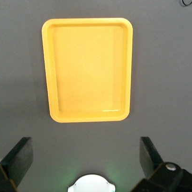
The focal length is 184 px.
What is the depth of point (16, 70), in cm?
59.3
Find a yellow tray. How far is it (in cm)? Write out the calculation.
Location: (87, 69)
Endpoints: (87, 18), (88, 121)
Apparent size = √((88 − 87)² + (121 − 18)²) = 103 px
Physical size ≈ 33.5 cm
Depth = focal length × physical size / apparent size = 184 × 33.5 / 103 = 59.8 cm
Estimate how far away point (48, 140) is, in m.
0.673
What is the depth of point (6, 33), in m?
0.558
